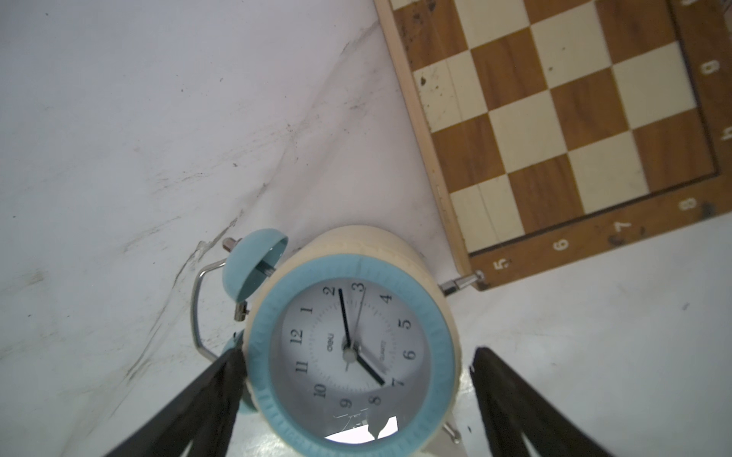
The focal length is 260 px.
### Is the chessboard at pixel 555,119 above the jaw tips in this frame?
Yes

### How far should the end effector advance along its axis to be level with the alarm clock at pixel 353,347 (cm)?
Approximately 0.7 centimeters

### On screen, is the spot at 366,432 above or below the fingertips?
Below

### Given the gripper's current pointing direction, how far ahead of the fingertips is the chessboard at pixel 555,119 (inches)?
Approximately 2.2 inches

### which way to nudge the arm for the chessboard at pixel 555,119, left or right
Right

